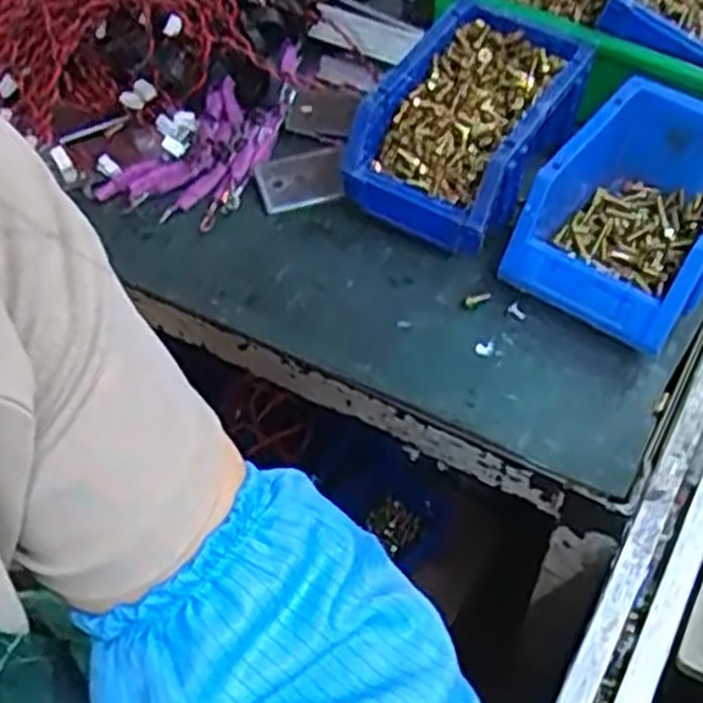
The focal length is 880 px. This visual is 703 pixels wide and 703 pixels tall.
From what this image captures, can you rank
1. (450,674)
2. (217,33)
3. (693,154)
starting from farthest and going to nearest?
(217,33)
(693,154)
(450,674)

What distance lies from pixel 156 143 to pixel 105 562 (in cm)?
41.9

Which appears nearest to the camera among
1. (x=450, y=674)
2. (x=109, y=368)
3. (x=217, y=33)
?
(x=109, y=368)

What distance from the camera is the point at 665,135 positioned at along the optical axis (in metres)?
0.55

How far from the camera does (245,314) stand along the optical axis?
21.40 inches

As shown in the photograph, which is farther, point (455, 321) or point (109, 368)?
point (455, 321)

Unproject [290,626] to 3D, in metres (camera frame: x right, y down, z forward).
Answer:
(-0.020, 0.091, 0.288)

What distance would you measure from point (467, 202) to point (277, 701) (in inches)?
13.21

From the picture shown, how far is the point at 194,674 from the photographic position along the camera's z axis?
0.880 feet

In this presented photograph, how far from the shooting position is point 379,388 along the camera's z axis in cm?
49.8

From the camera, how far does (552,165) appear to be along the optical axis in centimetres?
50.3

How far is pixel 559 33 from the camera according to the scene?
589 millimetres

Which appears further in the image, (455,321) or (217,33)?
(217,33)

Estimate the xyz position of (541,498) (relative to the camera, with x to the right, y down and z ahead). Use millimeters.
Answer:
(105, 82, 480)

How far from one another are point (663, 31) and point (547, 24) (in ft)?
0.25

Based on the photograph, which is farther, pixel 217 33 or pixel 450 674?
pixel 217 33

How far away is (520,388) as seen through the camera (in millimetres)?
504

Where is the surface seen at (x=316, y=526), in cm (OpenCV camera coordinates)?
(-1.2, 6.1, 30.3)

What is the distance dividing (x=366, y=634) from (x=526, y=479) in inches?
7.72

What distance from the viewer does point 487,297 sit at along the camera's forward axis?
0.53 meters

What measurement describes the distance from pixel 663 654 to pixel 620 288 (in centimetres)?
19.9

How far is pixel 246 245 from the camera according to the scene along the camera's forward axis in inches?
22.86

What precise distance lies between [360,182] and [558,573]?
270 millimetres
